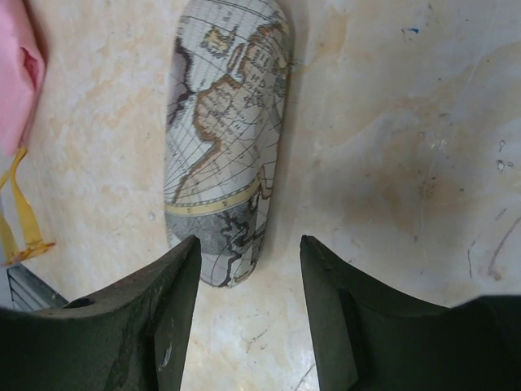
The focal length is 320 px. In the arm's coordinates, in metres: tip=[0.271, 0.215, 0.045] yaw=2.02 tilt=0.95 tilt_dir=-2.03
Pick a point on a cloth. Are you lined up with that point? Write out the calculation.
Cloth: at (22, 65)
Going straight down, the gripper lands at: (295, 226)
Error right in the image ≈ -0.328 m
Error up in the image ≈ 0.124 m
Image right, in the arm's axes = (cos(yaw), sin(yaw)) = (cos(2.02), sin(2.02)) = (-0.434, 0.901)
Image up, in the arm's axes = (-sin(yaw), cos(yaw)) = (-0.901, -0.434)
Move = error right * image right + error up * image up = -0.328 * (-0.434, 0.901) + 0.124 * (-0.901, -0.434) = (0.031, -0.349) m
New position = tip + move = (0.271, 0.215) + (0.031, -0.349) = (0.302, -0.134) m
Length of the move = sqrt(0.031^2 + (-0.349)^2) = 0.350 m
Lined up (within 0.02 m)? 0.350 >= 0.02, so no
